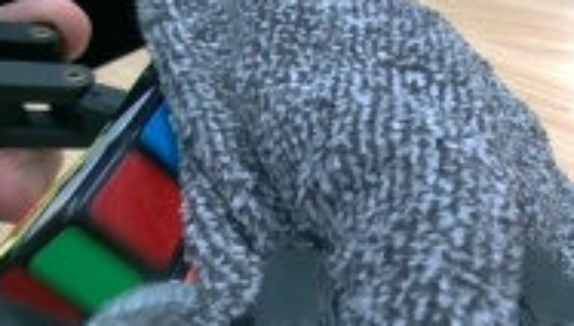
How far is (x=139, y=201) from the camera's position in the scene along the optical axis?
0.154 metres

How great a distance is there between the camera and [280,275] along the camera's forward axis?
0.088m

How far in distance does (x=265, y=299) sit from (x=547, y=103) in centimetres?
33.9

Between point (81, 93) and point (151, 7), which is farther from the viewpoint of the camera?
point (81, 93)

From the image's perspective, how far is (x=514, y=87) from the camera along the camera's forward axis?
1.311 feet

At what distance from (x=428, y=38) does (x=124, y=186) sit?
74 millimetres

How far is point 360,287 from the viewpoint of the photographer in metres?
0.084

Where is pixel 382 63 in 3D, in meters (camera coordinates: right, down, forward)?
(0.017, -0.017, 0.118)

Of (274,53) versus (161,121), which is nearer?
(274,53)

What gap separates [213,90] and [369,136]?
4.0cm

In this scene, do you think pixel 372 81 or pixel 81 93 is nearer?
pixel 372 81

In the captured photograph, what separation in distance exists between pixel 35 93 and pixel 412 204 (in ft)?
0.384

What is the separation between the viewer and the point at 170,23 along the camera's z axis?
0.476 ft

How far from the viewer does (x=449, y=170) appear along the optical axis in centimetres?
9.3

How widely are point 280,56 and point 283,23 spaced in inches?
0.46

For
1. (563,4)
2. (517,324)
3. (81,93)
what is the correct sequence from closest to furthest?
(517,324) → (81,93) → (563,4)

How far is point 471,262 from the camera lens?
0.082m

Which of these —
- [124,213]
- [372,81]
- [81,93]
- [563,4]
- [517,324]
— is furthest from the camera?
[563,4]

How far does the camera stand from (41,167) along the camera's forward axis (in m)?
0.186

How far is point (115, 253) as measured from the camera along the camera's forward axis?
0.494ft

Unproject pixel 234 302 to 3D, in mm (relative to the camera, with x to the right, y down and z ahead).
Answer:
(-8, 21, 101)

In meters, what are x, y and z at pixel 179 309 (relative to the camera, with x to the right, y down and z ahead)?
(-0.017, 0.024, 0.108)

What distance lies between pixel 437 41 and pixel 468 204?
1.84 inches
